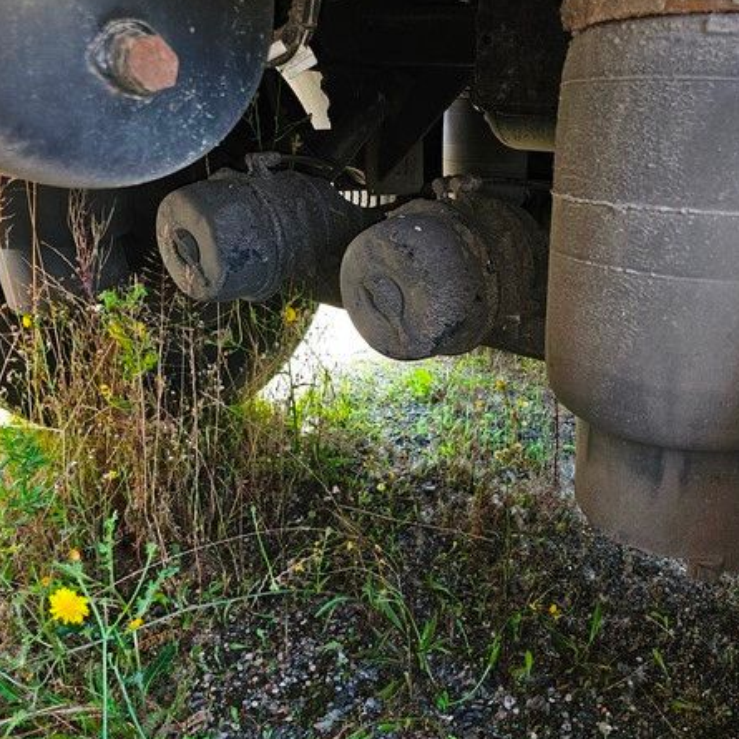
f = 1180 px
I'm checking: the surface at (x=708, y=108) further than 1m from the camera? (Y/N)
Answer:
N
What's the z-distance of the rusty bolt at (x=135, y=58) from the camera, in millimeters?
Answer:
753
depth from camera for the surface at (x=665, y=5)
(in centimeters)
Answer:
70.7
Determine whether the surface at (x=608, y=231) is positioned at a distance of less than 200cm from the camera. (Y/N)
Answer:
Y
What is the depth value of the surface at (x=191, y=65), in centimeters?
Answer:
81.4
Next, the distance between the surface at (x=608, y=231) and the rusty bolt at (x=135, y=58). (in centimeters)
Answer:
32.2
